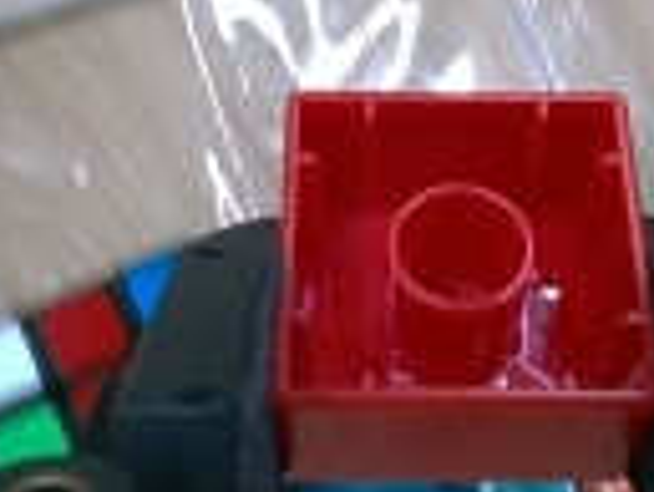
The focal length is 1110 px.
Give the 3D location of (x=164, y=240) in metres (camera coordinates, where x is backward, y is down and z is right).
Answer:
(-0.293, -0.001, -0.042)

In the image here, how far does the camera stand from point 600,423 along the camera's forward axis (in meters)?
0.082

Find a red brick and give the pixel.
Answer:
(463,286)

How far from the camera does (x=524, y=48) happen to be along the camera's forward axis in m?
0.325

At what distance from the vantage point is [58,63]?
0.310 metres

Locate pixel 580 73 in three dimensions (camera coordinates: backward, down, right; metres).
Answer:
(-0.324, -0.051, 0.075)

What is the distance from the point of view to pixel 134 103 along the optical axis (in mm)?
308

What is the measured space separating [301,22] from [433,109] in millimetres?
240

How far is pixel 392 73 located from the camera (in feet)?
1.045

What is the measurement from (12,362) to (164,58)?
123mm

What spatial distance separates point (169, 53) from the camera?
0.315 metres

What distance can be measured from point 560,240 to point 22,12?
0.248 meters

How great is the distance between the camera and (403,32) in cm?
32.4

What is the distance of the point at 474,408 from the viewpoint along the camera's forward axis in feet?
0.264

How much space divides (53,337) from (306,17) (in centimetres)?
14.2
